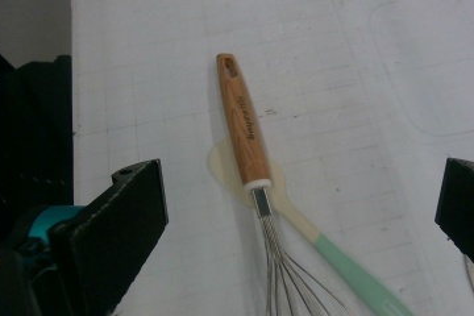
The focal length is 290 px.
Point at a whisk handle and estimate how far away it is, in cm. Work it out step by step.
Pixel: (244, 127)
Edge pixels: (227, 124), (256, 117)
Apparent size = √((256 - 227)² + (124 - 117)²) = 30 px
Actual size ≈ 2.3 cm
Depth = focal length × actual size / apparent size = 290 × 2.3 / 30 = 22.2 cm
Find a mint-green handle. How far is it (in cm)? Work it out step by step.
Pixel: (381, 300)
Edge pixels: (353, 289), (368, 272)
Apparent size = √((368 - 353)² + (289 - 272)²) = 23 px
Actual size ≈ 1.6 cm
Depth = focal length × actual size / apparent size = 290 × 1.6 / 23 = 20.2 cm
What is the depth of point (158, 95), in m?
0.244
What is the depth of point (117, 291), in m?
0.067
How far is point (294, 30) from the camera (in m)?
0.268
